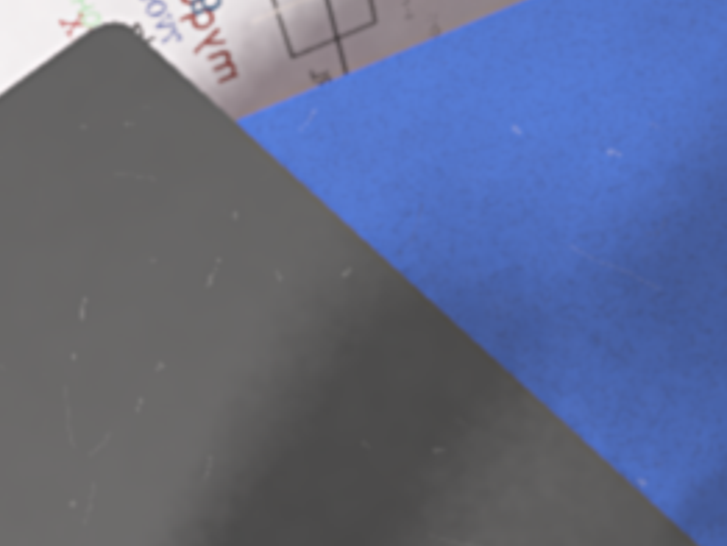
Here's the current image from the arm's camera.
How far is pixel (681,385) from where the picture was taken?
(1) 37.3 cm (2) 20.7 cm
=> 2
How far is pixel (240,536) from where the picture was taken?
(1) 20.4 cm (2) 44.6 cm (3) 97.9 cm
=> 1
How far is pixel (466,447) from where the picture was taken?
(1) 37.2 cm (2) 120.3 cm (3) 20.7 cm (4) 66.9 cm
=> 3
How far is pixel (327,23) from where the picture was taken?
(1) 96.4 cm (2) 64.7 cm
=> 2
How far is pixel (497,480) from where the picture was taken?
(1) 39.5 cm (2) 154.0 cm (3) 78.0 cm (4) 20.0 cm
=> 4
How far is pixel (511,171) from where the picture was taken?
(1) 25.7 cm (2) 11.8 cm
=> 1
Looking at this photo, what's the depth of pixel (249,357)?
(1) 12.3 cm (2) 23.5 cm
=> 2
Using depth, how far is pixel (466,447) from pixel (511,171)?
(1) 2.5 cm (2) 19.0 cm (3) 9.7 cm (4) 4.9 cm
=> 3
